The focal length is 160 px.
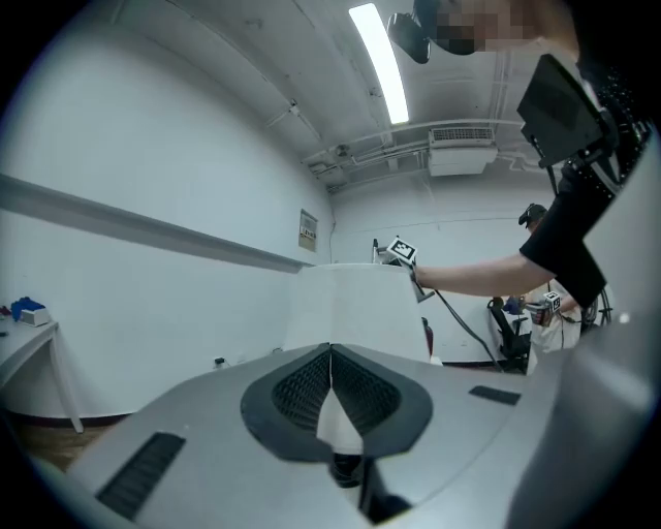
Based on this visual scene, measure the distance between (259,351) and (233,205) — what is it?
4.969 feet

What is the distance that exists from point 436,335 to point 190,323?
274.0 centimetres

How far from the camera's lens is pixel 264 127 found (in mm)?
1486

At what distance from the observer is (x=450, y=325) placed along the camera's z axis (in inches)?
67.67

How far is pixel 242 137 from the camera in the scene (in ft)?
4.062

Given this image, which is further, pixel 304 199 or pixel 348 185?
pixel 348 185

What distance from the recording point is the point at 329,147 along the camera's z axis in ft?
6.736

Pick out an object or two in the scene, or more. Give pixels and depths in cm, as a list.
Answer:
- shade (351, 309): 13.4 cm

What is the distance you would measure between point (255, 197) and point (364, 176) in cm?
202.3

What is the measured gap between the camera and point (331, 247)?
2734 mm

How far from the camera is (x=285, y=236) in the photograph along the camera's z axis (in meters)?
1.809

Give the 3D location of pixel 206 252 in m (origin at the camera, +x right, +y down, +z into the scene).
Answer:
(-1.051, -0.103, 1.124)

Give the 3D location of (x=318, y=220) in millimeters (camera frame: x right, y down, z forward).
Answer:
(-180, -713, 2458)

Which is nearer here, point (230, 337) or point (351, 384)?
point (351, 384)

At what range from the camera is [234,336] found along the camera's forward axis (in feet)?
4.198

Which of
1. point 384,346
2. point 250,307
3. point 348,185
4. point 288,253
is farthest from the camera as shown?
point 348,185

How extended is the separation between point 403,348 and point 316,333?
0.080m

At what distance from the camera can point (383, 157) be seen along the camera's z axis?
81.04 inches
